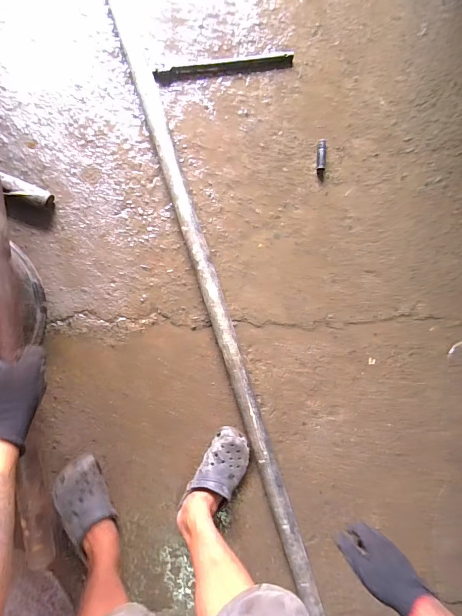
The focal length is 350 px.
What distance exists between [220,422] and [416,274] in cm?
69.5

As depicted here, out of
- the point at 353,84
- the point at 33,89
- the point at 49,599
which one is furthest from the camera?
the point at 353,84

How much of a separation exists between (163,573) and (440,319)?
985 millimetres

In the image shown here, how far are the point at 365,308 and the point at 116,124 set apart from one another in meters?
0.806

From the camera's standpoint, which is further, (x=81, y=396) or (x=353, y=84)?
(x=353, y=84)

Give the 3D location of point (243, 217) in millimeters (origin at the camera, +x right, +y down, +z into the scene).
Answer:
(32, -237, 907)

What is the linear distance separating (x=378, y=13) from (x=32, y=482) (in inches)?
52.71

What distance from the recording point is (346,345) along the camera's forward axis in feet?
3.154

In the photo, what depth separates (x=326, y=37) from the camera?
0.940 meters

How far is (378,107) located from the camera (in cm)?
96.9

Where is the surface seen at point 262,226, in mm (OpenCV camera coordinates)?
(82, -216, 923)

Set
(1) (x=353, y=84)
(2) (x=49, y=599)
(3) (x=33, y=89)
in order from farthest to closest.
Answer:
(1) (x=353, y=84) > (3) (x=33, y=89) > (2) (x=49, y=599)

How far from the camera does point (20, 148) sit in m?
0.828

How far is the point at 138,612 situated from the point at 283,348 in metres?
0.610

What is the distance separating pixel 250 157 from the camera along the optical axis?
0.916 meters

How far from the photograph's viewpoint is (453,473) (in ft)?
3.321

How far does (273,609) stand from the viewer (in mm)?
499

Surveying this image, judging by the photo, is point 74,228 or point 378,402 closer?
point 74,228

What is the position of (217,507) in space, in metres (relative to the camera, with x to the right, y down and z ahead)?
(-0.031, 0.465, 0.812)

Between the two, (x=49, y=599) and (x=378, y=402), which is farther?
(x=378, y=402)

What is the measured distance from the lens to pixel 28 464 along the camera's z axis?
1.532 ft

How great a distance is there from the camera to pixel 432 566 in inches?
38.00

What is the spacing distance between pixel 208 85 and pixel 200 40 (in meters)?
0.117
